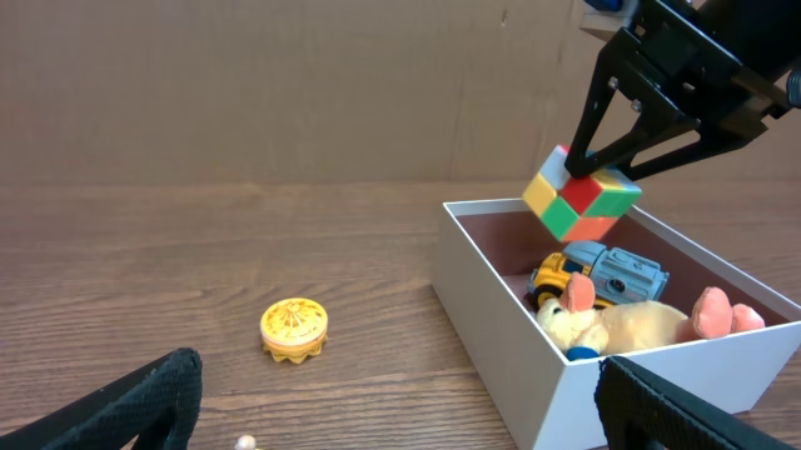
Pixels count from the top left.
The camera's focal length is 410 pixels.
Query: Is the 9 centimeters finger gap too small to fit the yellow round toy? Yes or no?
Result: No.
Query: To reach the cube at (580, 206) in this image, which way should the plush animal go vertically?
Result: up
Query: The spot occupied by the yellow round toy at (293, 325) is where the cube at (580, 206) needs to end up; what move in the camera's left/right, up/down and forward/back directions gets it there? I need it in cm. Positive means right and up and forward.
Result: [-20.7, -9.0, 3.4]
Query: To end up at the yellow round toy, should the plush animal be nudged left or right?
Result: left
